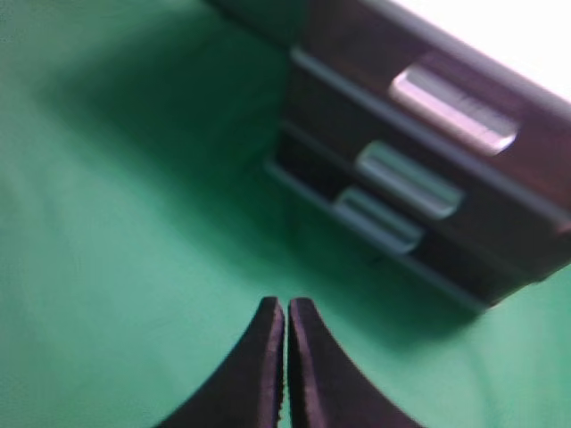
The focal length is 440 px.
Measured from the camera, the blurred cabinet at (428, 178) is 0.42 m away.
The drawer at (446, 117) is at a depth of 0.37 m.
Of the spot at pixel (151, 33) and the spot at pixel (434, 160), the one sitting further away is the spot at pixel (151, 33).
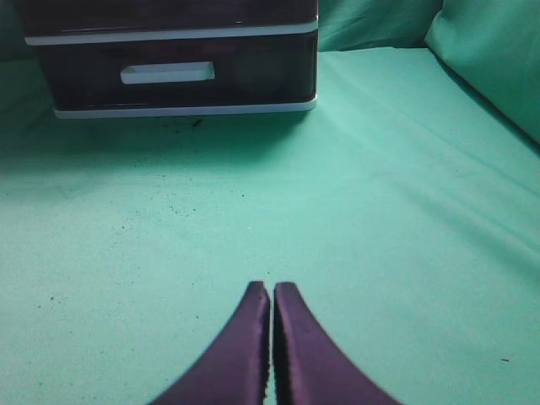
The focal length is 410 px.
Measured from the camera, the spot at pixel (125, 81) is 0.45 m away.
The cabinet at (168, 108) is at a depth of 0.48 m.
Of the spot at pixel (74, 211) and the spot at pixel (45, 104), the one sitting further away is the spot at pixel (45, 104).
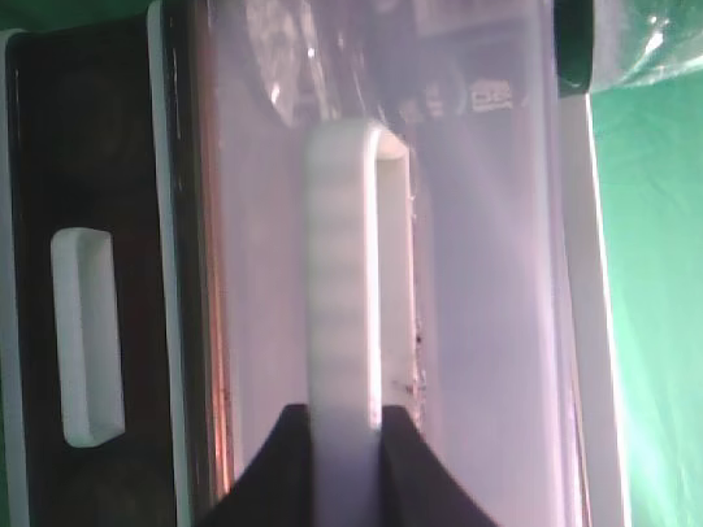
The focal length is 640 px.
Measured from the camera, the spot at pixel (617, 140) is 0.49 m away.
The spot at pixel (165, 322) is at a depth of 0.31 m.
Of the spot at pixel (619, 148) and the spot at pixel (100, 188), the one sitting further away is the spot at pixel (619, 148).
